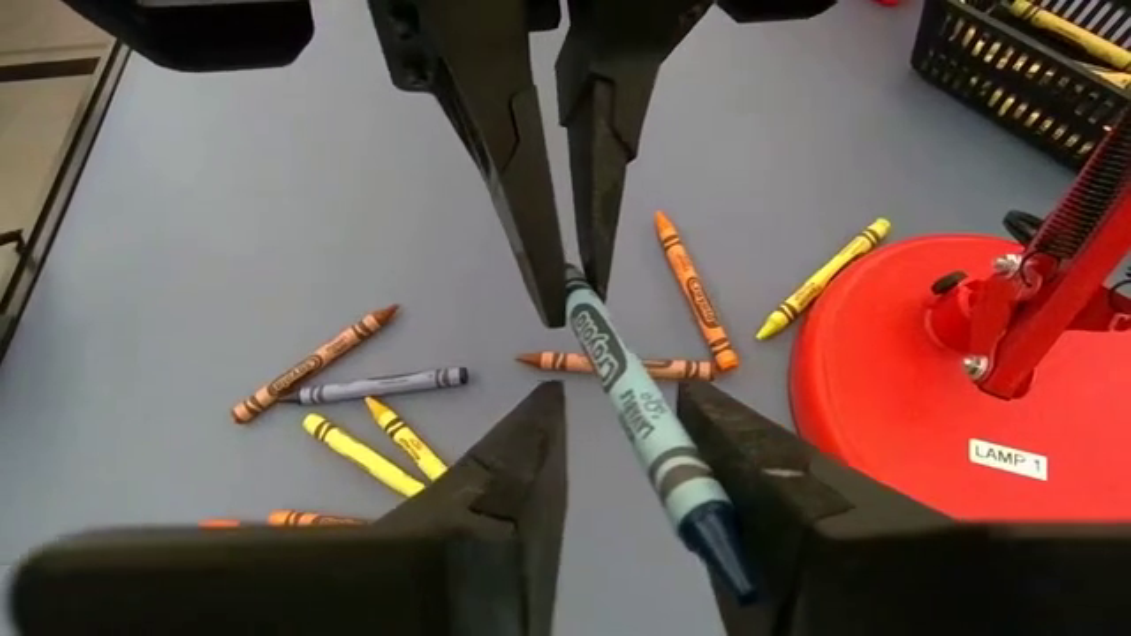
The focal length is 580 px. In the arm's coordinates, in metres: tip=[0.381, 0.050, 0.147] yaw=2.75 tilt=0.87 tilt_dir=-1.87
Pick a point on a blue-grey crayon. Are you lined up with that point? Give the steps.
Blue-grey crayon: at (693, 495)
Going straight down, the gripper lands at: (620, 417)
Error right in the picture ~ 0.010 m
Error up in the picture ~ -0.020 m
Picture right, in the arm's axes = (cos(yaw), sin(yaw)) = (cos(2.75), sin(2.75)) = (-0.924, 0.382)
Picture up, in the arm's axes = (-sin(yaw), cos(yaw)) = (-0.382, -0.924)
Move = error right * picture right + error up * picture up = 0.010 * (-0.924, 0.382) + (-0.020) * (-0.382, -0.924) = (-0.002, 0.022) m
Target = tip + move = (0.381, 0.050) + (-0.002, 0.022) = (0.379, 0.072) m
Length of the move = sqrt((-0.002)**2 + 0.022**2) = 0.022 m
Lined up (within 0.02 m)? 0.022 >= 0.02, so no
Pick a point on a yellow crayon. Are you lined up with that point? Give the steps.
Yellow crayon: at (866, 241)
Going straight down, the gripper lands at: (620, 417)
Error right in the picture ~ 0.123 m
Error up in the picture ~ 0.133 m
Picture right, in the arm's axes = (cos(yaw), sin(yaw)) = (cos(2.75), sin(2.75)) = (-0.924, 0.382)
Picture up, in the arm's axes = (-sin(yaw), cos(yaw)) = (-0.382, -0.924)
Move = error right * picture right + error up * picture up = 0.123 * (-0.924, 0.382) + 0.133 * (-0.382, -0.924) = (-0.164, -0.076) m
Target = tip + move = (0.381, 0.050) + (-0.164, -0.076) = (0.217, -0.026) m
Length of the move = sqrt((-0.164)**2 + (-0.076)**2) = 0.181 m
Lined up (within 0.02 m)? 0.181 >= 0.02, so no
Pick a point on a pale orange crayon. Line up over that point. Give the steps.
Pale orange crayon: at (725, 354)
Going straight down, the gripper lands at: (620, 417)
Error right in the picture ~ 0.049 m
Error up in the picture ~ 0.076 m
Picture right, in the arm's axes = (cos(yaw), sin(yaw)) = (cos(2.75), sin(2.75)) = (-0.924, 0.382)
Picture up, in the arm's axes = (-sin(yaw), cos(yaw)) = (-0.382, -0.924)
Move = error right * picture right + error up * picture up = 0.049 * (-0.924, 0.382) + 0.076 * (-0.382, -0.924) = (-0.074, -0.052) m
Target = tip + move = (0.381, 0.050) + (-0.074, -0.052) = (0.307, -0.002) m
Length of the move = sqrt((-0.074)**2 + (-0.052)**2) = 0.090 m
Already lined up (within 0.02 m)? 0.090 >= 0.02, so no
